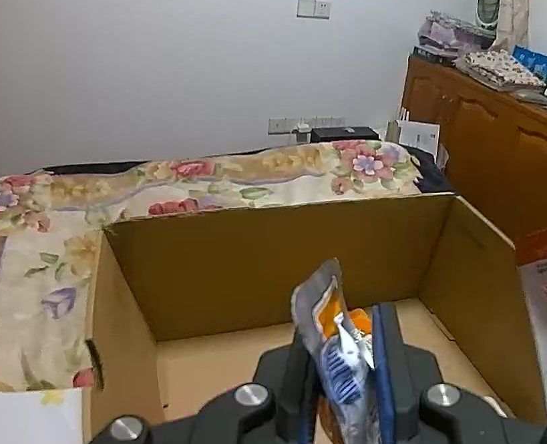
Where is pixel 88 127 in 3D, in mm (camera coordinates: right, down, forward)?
(-890, -429, 1766)

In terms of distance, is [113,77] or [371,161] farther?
[113,77]

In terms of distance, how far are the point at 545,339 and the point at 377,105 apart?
216.9cm

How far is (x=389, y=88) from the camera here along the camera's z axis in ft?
6.930

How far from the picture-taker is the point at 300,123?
6.872 feet

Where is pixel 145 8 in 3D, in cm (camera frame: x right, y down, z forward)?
(-59.2, -90.3, 155.0)

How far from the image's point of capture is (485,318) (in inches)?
12.33

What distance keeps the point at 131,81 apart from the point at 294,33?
797 millimetres

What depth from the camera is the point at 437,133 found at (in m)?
1.885

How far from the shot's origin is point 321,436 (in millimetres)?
268

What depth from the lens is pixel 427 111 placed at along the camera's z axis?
196.6 centimetres

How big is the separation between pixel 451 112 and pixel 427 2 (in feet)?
2.181

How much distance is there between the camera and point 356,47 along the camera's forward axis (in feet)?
6.325

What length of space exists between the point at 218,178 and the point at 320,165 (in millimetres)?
310

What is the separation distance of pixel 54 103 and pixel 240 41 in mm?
916

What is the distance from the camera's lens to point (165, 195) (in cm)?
106.3

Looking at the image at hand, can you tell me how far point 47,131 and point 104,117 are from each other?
30.0cm

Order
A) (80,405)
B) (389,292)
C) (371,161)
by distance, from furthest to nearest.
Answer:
(371,161) → (389,292) → (80,405)

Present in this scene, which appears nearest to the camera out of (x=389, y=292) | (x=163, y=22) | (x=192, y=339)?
(x=192, y=339)

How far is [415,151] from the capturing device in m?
1.341

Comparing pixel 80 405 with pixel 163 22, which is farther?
pixel 163 22

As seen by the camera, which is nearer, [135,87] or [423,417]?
[423,417]

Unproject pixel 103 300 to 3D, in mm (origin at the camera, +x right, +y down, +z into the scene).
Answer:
(-105, 48, 234)
